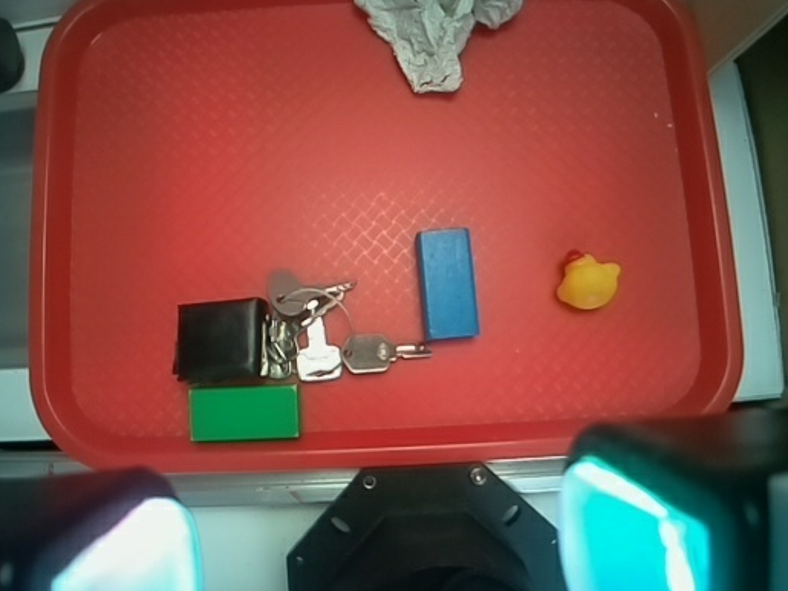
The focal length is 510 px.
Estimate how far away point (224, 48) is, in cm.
30.9
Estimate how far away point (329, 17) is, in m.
0.31
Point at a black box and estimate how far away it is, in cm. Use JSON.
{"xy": [222, 337], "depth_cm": 27.5}
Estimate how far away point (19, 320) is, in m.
0.30
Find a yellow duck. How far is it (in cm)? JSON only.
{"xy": [591, 279], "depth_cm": 27.8}
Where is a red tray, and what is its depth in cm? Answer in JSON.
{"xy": [225, 117], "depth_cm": 30.5}
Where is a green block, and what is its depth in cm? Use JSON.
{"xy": [242, 412], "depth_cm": 27.8}
